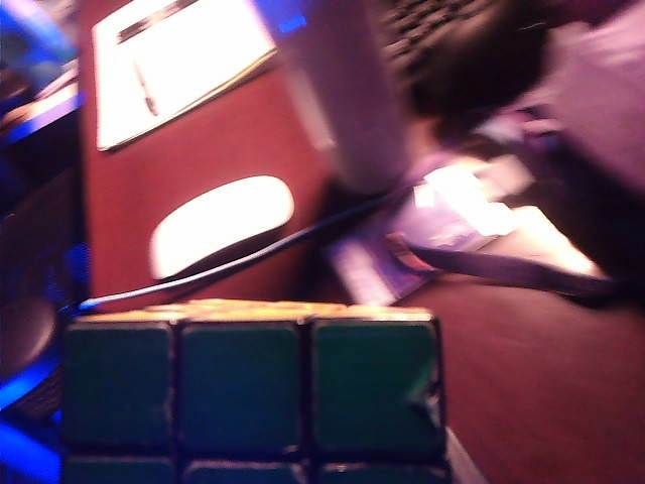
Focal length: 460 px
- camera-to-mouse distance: 34.2cm
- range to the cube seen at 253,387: 7.2cm
